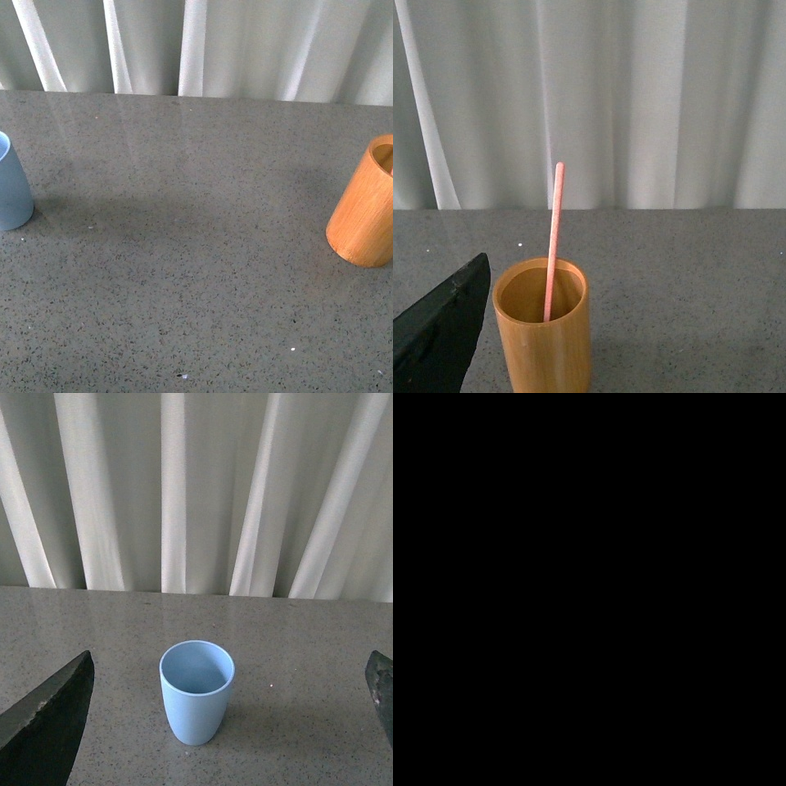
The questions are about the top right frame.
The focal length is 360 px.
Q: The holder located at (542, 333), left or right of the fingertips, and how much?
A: Roughly 5.4 cm to the left.
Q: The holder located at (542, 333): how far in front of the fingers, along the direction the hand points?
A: Close to 10.4 cm.
